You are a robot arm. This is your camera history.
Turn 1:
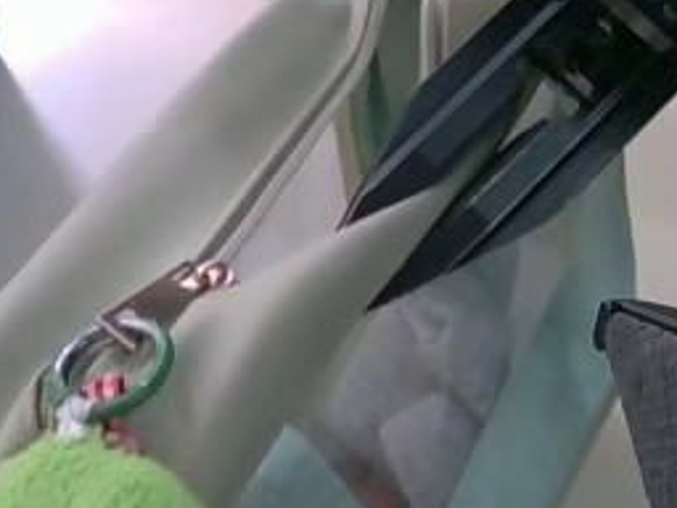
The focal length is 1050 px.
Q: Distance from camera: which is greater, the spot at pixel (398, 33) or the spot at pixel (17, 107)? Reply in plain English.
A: It would be the spot at pixel (17, 107).
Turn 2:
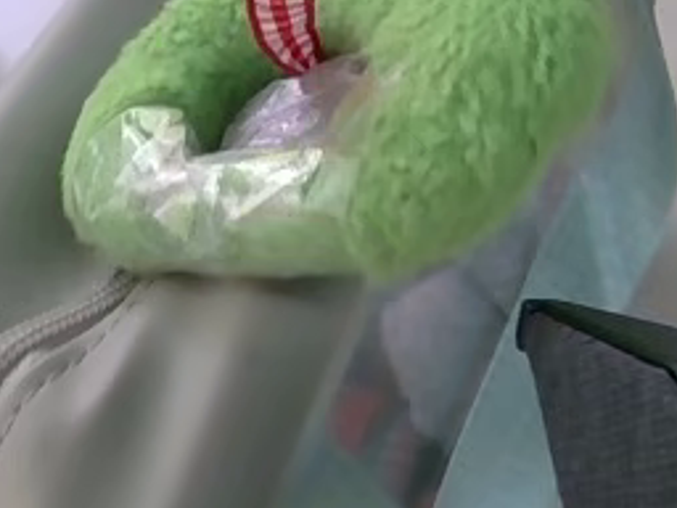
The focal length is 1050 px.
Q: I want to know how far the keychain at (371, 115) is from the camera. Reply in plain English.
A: About 10.6 cm from the camera.
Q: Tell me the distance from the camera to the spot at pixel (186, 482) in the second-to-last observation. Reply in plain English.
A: It's about 15.4 cm away.
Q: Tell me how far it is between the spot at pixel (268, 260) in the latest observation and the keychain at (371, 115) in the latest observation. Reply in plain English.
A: Best guess: 2.1 cm.
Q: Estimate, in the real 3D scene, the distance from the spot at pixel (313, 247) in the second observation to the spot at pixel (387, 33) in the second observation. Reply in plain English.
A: Estimated: 2.4 cm.
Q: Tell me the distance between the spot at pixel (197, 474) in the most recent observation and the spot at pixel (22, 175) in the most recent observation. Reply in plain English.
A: Estimated: 6.0 cm.
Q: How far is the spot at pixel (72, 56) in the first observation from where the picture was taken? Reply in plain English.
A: Somewhere near 53.5 cm.
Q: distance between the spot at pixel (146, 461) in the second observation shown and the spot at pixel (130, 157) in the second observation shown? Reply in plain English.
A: That's roughly 3.7 cm.
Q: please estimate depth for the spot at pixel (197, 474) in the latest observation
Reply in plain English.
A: 11.1 cm from the camera.
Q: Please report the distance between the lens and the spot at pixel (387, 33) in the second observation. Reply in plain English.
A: The spot at pixel (387, 33) in the second observation sits about 11.2 cm away.
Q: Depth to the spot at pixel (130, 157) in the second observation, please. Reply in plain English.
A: About 12.6 cm from the camera.
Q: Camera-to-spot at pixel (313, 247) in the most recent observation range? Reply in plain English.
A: It's about 11.0 cm away.
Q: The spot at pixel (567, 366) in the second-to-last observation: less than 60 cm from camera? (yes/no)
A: Yes.
